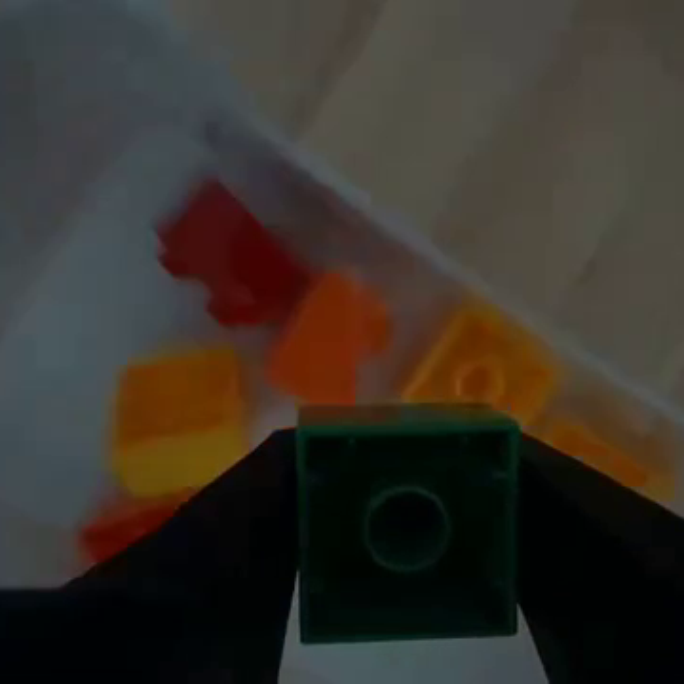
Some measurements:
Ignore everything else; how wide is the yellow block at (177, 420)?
3.3 centimetres.

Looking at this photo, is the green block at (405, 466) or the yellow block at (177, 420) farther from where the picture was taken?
The yellow block.

